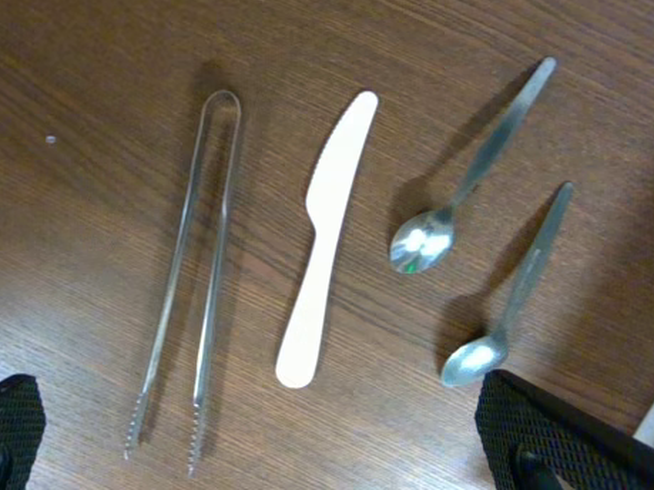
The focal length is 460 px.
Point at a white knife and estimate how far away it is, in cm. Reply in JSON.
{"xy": [336, 167], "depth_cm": 26.0}
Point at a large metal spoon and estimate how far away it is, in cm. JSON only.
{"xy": [425, 235], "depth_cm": 25.1}
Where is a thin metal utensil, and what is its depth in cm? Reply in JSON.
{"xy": [222, 96], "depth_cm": 26.4}
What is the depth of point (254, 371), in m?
0.281
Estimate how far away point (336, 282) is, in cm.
27.1
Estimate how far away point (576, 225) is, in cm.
25.6
